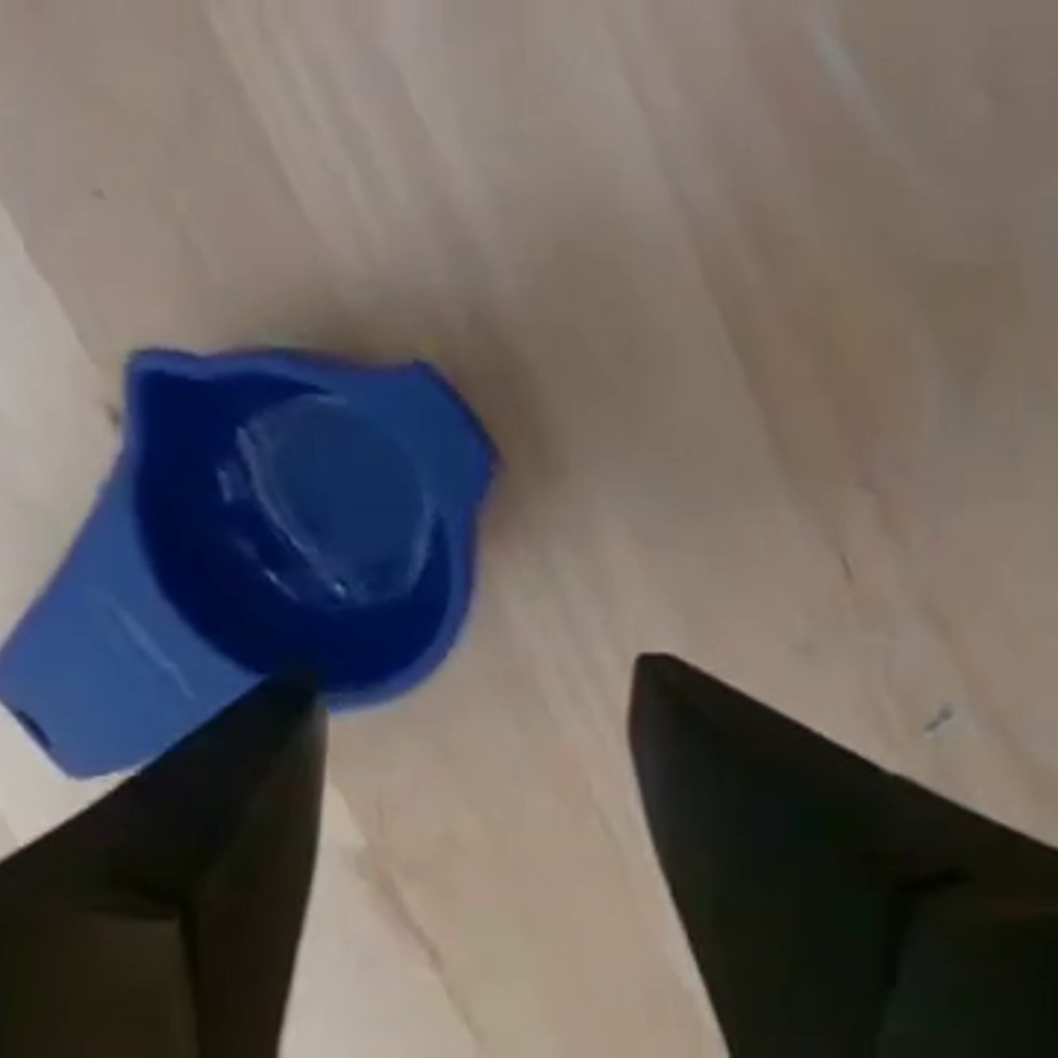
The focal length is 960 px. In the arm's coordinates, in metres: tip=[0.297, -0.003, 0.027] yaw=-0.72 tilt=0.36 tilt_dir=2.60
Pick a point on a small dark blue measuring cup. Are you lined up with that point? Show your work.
Small dark blue measuring cup: at (268, 559)
Spot straight below the gripper: (563, 572)
Gap right in the image ≈ -0.042 m
Gap up in the image ≈ 0.001 m
Image right, in the arm's axes = (cos(yaw), sin(yaw)) = (cos(-0.72), sin(-0.72)) = (0.752, -0.659)
Image up, in the arm's axes = (-sin(yaw), cos(yaw)) = (0.659, 0.752)
Move = gap right × image right + gap up × image up = -0.042 × (0.752, -0.659) + 0.001 × (0.659, 0.752) = (-0.031, 0.028) m
Target = tip + move = (0.297, -0.003) + (-0.031, 0.028) = (0.266, 0.025) m
Distance to move = √((-0.031)² + 0.028²) = 0.042 m
Lined up (within 0.02 m)? 0.042 ≥ 0.02, so no
